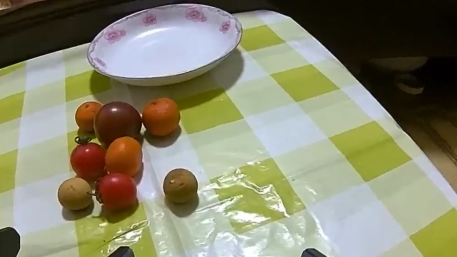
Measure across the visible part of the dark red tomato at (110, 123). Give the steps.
Real size ~ 4.1 cm
Opposite edges: (94, 129), (140, 115)
Size in the image = sqrt((140 - 94)**2 + (129 - 115)**2) = 48 px
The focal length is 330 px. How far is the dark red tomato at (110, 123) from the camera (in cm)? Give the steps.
Distance from the camera = focal length * real size / size in the image = 330 * 4.1 / 48 = 28.2 cm
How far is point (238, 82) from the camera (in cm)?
34.7
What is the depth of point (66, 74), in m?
0.377
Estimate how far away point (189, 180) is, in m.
0.234
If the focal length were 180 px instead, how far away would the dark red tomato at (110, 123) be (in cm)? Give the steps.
Distance from the camera = focal length * real size / size in the image = 180 * 4.1 / 48 = 15.4 cm
